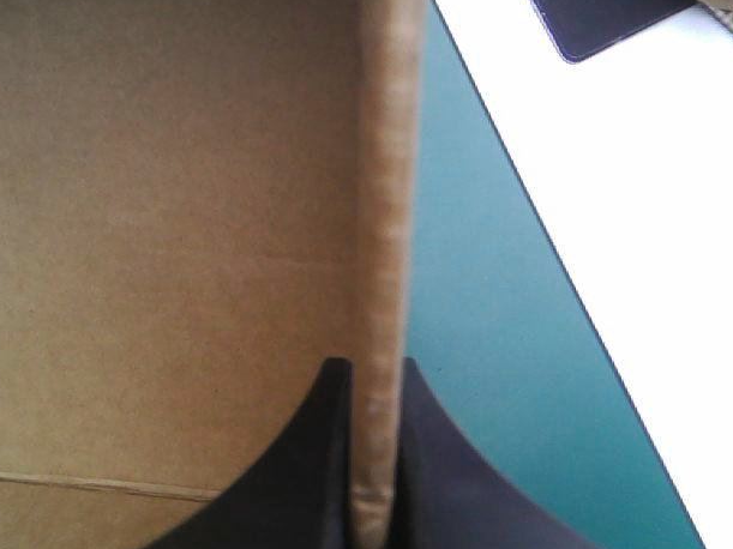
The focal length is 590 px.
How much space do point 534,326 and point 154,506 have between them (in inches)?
7.38

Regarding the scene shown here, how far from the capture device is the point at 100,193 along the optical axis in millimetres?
162

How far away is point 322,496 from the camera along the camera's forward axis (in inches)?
2.89

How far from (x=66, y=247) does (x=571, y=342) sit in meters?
0.23

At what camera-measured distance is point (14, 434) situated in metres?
0.19

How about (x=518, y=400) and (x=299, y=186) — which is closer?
(x=299, y=186)

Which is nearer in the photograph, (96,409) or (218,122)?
(218,122)

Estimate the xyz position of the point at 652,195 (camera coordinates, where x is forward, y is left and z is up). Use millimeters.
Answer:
(301, -144, 40)

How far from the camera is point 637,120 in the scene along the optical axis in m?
0.30

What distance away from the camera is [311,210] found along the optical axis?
0.532 feet

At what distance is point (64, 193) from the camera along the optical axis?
0.16 meters

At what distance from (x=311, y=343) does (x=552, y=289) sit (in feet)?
0.53

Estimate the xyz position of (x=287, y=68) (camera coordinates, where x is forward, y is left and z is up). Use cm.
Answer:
(14.9, 2.0, 5.3)

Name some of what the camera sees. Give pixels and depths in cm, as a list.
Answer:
- brown box (162,225): 16.4 cm

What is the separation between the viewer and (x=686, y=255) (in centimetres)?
30.1

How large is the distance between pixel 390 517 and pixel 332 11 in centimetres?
11.6

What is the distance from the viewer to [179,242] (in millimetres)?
166

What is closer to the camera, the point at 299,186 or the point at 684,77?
the point at 299,186
